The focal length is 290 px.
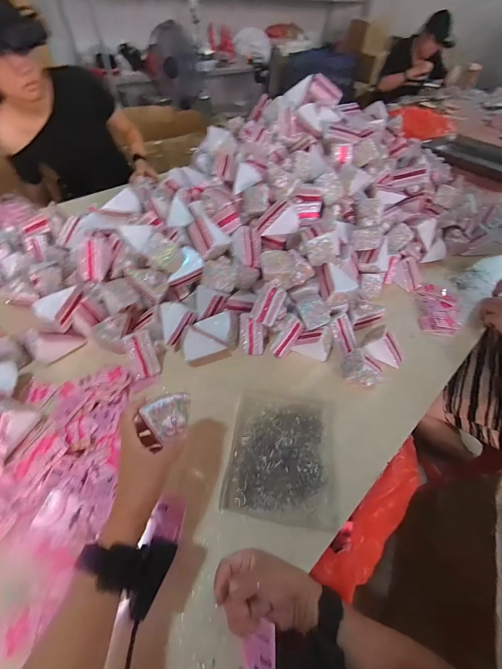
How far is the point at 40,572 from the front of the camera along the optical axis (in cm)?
38.2

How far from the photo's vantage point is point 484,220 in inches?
42.96

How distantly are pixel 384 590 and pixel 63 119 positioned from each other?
2.210m

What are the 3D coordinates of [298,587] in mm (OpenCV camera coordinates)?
(62, 334, 377)

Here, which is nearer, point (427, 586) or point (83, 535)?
point (83, 535)

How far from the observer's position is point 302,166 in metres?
0.725

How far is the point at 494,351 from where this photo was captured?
113.3 centimetres

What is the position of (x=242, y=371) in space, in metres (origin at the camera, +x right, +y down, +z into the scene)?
(-0.018, 0.079, 0.614)

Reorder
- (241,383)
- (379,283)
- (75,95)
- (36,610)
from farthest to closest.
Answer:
(75,95), (379,283), (241,383), (36,610)

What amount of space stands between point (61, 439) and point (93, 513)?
0.128m

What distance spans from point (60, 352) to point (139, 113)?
231.4 centimetres

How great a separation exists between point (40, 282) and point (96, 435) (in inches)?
15.82

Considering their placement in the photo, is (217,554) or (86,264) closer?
(217,554)

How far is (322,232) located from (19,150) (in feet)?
3.541

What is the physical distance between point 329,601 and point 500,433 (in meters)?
0.988

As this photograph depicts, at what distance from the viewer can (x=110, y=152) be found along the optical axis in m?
1.165

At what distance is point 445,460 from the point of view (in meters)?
1.122

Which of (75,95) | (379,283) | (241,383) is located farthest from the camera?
(75,95)

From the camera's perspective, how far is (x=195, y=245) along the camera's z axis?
0.615 metres

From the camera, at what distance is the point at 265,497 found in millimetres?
469

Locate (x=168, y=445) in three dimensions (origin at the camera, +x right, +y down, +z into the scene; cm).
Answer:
(-10.8, 14.6, 37.6)

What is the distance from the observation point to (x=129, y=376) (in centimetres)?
55.3

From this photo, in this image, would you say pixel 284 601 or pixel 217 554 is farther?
pixel 217 554
